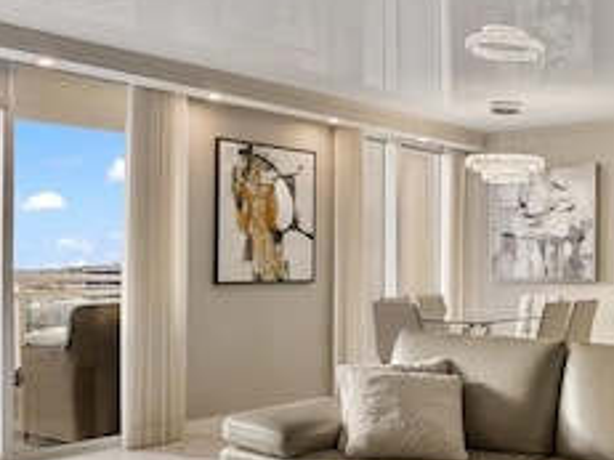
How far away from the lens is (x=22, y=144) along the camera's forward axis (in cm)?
528

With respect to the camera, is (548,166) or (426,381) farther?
(548,166)

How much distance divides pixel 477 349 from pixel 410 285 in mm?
4463

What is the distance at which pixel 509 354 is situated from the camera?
3652mm

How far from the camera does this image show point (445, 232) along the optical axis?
861cm

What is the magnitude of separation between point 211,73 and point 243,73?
24 centimetres

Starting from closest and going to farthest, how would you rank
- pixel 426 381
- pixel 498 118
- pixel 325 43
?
pixel 426 381, pixel 325 43, pixel 498 118

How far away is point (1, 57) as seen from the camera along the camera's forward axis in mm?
5017

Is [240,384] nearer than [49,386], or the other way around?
[49,386]

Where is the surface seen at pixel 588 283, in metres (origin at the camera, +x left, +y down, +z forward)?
(-2.67, 0.51, 8.21)

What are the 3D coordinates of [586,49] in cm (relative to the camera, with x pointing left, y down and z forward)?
(-172, -110, 546)

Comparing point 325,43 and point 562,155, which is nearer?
point 325,43

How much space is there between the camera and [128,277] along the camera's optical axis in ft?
18.2

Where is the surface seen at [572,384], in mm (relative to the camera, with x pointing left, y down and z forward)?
(-1071, 625, 3465)

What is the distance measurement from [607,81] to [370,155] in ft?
7.30

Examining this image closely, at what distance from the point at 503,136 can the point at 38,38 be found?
518 centimetres

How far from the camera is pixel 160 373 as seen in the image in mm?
5674

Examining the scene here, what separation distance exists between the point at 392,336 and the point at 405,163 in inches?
107

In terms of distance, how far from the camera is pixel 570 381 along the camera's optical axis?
11.4ft

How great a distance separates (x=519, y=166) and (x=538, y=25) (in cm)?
180

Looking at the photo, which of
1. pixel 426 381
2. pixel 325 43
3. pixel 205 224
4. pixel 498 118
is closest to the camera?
pixel 426 381

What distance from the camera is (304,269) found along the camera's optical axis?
22.7 feet

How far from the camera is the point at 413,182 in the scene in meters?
8.31
